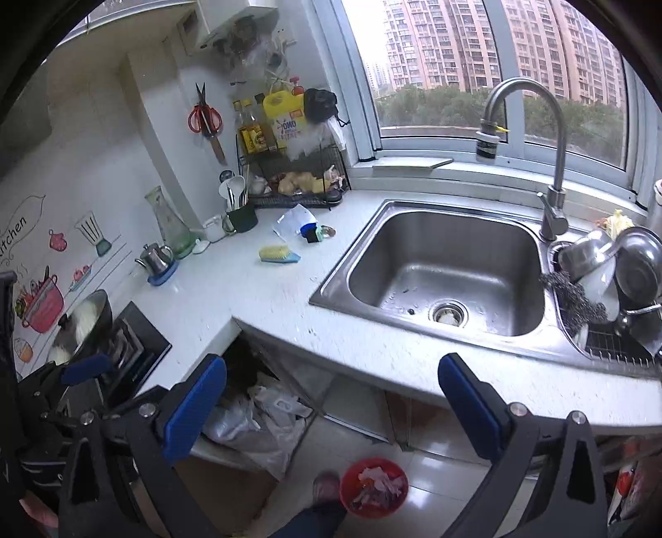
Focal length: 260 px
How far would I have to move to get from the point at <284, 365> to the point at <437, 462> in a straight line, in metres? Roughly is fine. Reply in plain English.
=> Somewhere around 0.75 m.
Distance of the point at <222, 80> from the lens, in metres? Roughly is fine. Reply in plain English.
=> That's 0.64 m.
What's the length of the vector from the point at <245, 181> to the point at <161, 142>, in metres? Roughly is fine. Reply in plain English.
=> Just about 0.34 m.
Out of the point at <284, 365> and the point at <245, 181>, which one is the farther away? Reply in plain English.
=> The point at <245, 181> is farther.
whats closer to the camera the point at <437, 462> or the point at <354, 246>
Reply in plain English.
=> It's the point at <354, 246>.
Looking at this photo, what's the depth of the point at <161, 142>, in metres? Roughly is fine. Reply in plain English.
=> 0.59 m from the camera.
